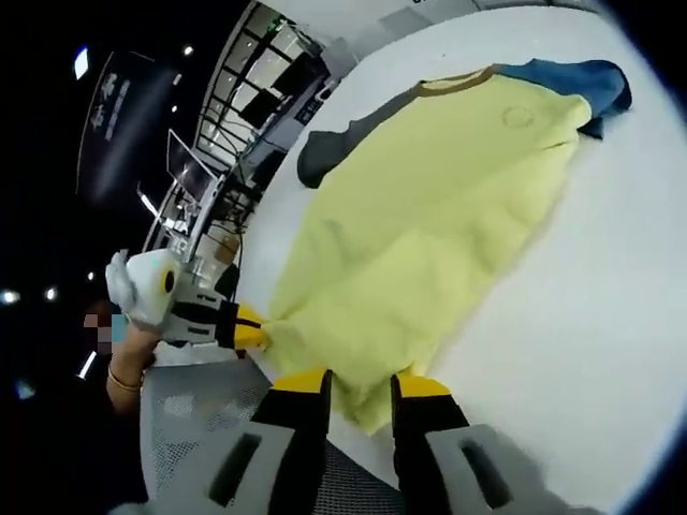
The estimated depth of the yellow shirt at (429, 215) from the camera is 15.8cm.
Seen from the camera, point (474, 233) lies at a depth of 12.6cm.
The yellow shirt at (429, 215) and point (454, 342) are 9.3cm apart.
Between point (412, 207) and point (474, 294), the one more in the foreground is point (474, 294).
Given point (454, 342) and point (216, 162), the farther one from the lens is point (216, 162).
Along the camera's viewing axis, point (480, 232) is 12.4cm out.
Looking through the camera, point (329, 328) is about 17.2cm away.
